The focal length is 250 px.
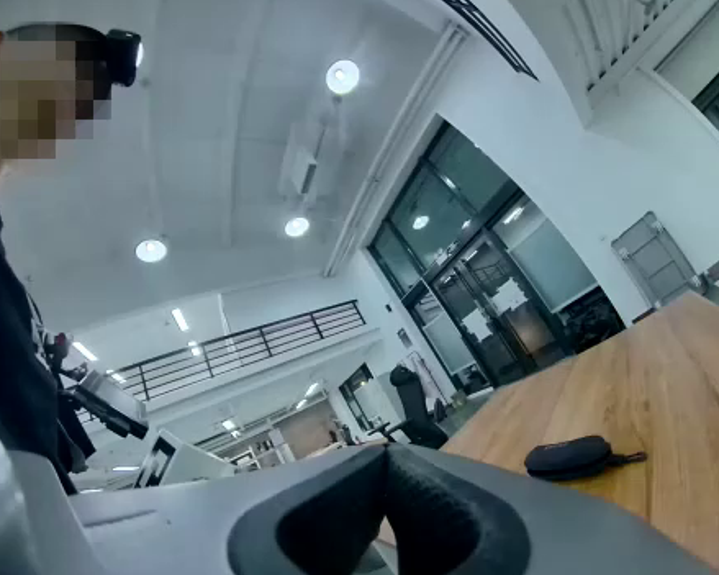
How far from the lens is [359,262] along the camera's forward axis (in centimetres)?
570.5

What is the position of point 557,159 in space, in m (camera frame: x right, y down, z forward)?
(2.270, -1.610, 2.306)

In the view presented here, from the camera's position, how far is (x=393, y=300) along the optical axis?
202.37 inches

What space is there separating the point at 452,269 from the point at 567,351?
228.2cm

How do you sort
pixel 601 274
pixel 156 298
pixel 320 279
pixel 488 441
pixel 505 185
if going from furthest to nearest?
pixel 320 279 → pixel 156 298 → pixel 505 185 → pixel 601 274 → pixel 488 441

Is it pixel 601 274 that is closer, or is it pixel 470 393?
pixel 601 274

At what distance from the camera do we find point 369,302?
5639mm

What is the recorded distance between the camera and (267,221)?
4557 millimetres

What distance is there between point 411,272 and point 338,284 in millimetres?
2009

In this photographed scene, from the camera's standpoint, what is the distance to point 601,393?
0.400 metres

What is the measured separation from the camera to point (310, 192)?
14.891 feet

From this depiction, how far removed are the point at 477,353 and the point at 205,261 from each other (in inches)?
204.44

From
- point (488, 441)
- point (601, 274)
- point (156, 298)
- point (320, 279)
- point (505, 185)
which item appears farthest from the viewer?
point (320, 279)

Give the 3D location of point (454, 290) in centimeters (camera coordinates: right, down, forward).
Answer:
(168.2, 3.2, 423.4)

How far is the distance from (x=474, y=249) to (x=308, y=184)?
289.9cm

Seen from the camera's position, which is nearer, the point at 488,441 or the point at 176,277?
the point at 488,441

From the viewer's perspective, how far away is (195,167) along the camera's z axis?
3211 millimetres

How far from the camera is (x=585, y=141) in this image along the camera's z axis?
198.1 cm

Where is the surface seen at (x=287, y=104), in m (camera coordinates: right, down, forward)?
(-1.067, -2.642, 3.217)

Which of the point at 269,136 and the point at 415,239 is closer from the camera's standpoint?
the point at 269,136

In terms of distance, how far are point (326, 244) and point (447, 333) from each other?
3.336 m

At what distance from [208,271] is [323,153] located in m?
2.984

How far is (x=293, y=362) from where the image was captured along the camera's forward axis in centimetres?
461.6
